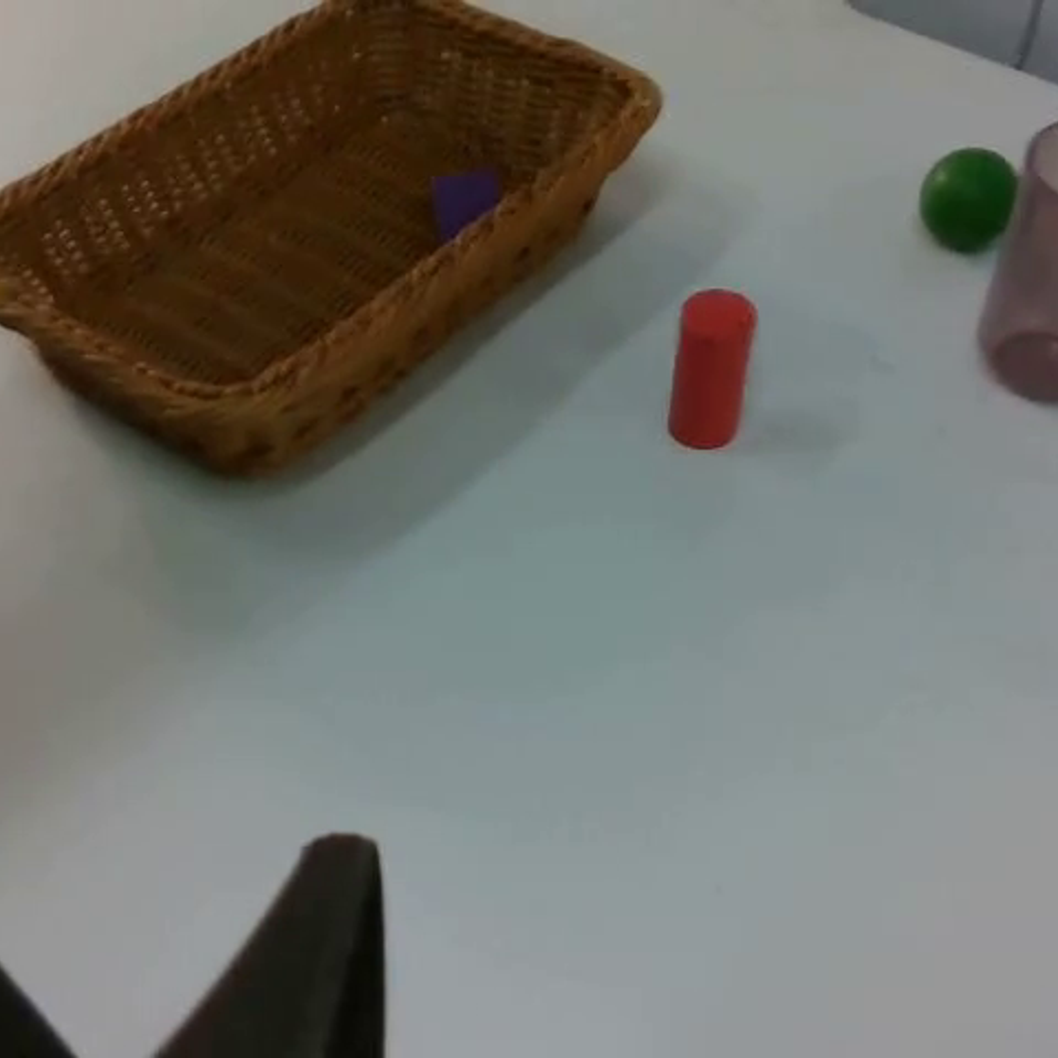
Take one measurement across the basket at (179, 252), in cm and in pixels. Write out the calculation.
Real size ≈ 29.0 cm
Edge pixels: (64, 382), (570, 39)
Apparent size = sqrt((570 - 64)^2 + (382 - 39)^2) = 611 px
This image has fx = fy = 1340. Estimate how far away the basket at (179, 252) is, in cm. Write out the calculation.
Depth = focal length * real size / apparent size = 1340 * 29.0 / 611 = 63.6 cm
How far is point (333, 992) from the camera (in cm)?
8.8
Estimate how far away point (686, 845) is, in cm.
43.4
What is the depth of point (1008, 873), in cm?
42.2
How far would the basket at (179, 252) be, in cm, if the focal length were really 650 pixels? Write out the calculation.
Depth = focal length * real size / apparent size = 650 * 29.0 / 611 = 30.9 cm
